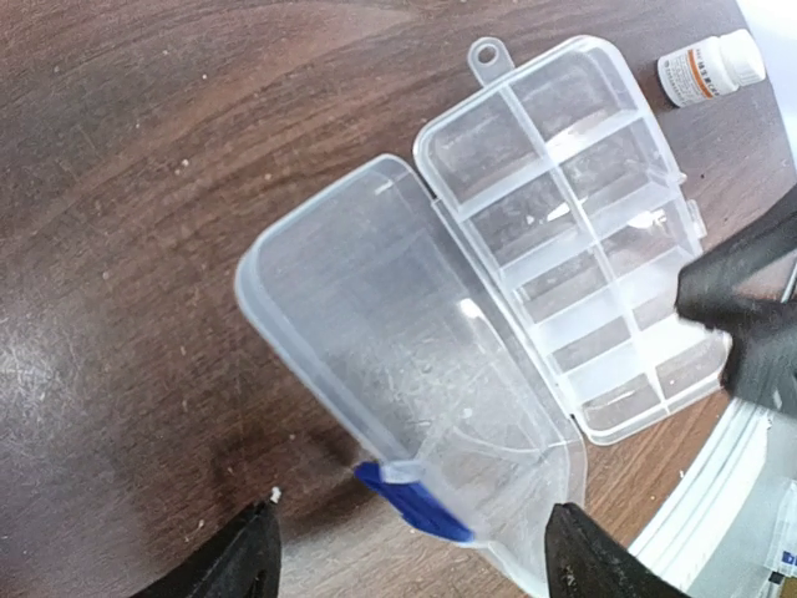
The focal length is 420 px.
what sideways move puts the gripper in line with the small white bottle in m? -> 0.156 m right, more or less.
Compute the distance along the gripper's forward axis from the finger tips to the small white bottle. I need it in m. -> 0.131 m ahead.
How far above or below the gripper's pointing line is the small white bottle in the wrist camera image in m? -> A correction of 0.139 m up.
